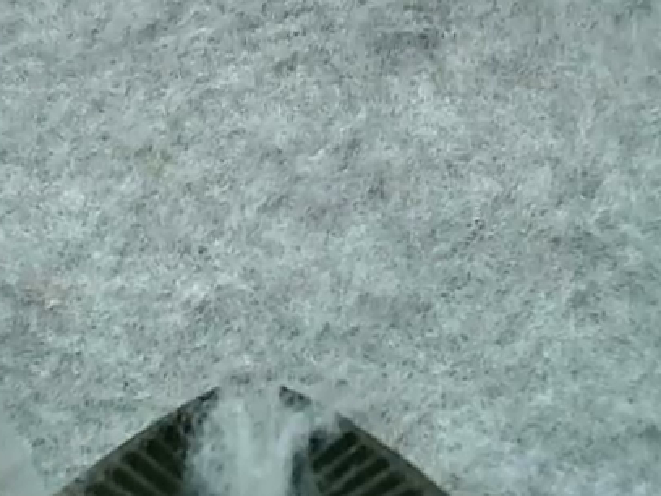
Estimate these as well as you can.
range to the surface at (622,466) (mm): 157
the surface at (2,44) depth estimate (mm): 187
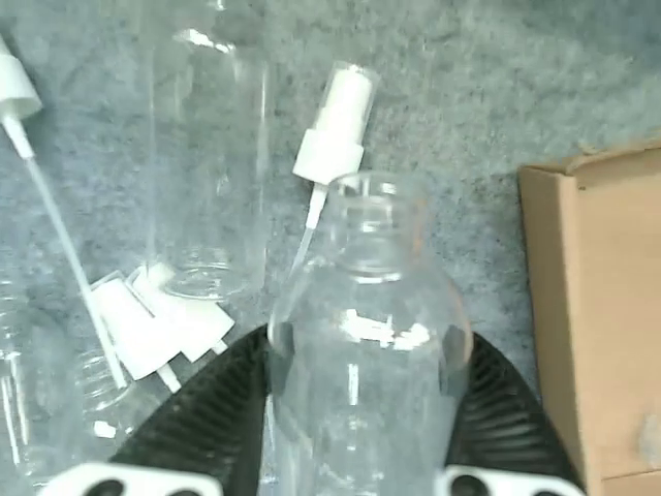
range to the surface at (496,280) (mm): 194
the surface at (253,265) depth estimate (mm): 194
